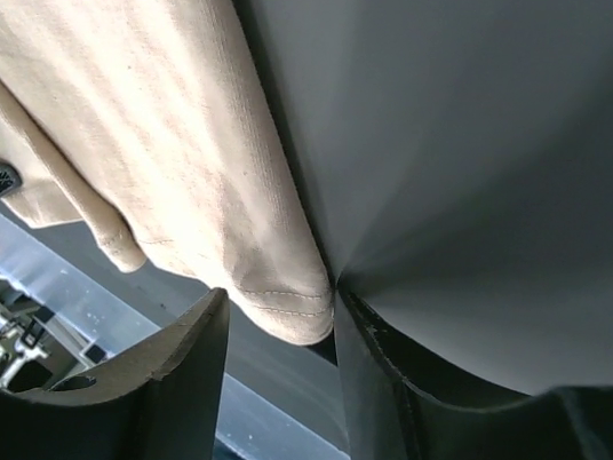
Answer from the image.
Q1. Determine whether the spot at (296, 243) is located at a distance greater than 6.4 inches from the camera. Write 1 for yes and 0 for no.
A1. 0

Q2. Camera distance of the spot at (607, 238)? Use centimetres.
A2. approx. 8.0 centimetres

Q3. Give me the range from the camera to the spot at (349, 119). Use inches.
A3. approx. 3.7 inches

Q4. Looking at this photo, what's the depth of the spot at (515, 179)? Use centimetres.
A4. approx. 8.2 centimetres

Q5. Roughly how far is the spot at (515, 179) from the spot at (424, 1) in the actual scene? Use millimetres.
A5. approx. 35 millimetres

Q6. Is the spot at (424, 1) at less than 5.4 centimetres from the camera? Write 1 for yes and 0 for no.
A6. 0

